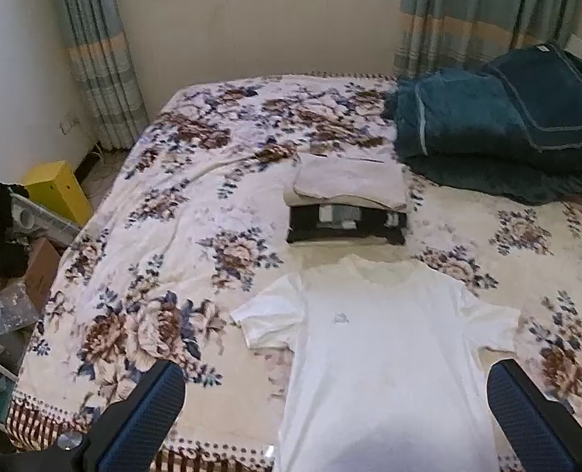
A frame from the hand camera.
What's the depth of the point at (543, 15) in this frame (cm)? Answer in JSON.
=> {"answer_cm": 127.2}
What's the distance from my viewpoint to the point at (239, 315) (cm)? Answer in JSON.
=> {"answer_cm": 87.6}
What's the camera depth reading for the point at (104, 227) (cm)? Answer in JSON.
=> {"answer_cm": 114.3}
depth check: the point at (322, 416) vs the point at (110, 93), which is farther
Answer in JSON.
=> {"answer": "point at (110, 93)"}
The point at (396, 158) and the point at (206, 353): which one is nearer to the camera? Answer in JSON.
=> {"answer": "point at (206, 353)"}
